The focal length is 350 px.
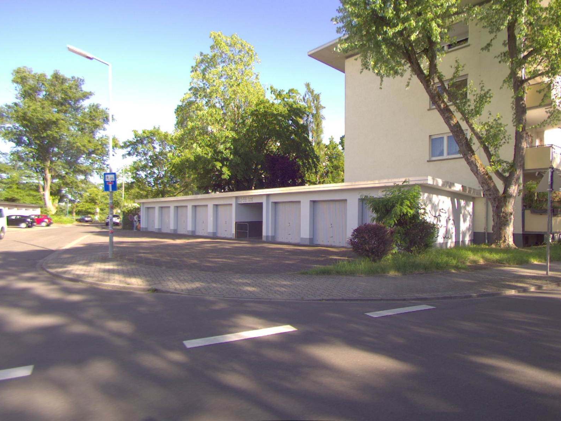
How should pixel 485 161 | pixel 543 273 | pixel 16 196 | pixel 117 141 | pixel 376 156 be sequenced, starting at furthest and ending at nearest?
pixel 117 141, pixel 16 196, pixel 376 156, pixel 485 161, pixel 543 273

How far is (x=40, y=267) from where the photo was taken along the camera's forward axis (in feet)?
32.5

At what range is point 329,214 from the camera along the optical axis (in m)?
16.6

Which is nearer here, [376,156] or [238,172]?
[376,156]

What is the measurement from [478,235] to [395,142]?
22.6 ft

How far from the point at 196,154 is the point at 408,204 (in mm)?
20229

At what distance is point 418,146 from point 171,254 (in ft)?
47.4

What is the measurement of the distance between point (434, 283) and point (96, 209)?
85740 millimetres

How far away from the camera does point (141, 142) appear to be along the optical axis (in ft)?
187

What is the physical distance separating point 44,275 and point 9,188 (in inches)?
2252

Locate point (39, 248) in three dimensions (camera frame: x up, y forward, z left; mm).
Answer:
(-1513, 14762, 9915)

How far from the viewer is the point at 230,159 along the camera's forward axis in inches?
1119

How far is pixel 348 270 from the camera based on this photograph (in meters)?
8.87

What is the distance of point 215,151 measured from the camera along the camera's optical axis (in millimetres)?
33586

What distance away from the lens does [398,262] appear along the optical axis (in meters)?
9.34

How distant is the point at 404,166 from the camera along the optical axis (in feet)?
65.0

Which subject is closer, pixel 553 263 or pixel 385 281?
pixel 385 281

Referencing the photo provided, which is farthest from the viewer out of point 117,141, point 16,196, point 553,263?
point 117,141

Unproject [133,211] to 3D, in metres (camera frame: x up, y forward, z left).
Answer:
(-0.14, 36.02, 14.93)

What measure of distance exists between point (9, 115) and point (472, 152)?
6948cm

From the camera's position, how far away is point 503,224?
1408 centimetres

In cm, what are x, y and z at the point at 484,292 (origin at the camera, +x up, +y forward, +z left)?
(-169, 720, -438)

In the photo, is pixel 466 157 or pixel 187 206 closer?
pixel 466 157
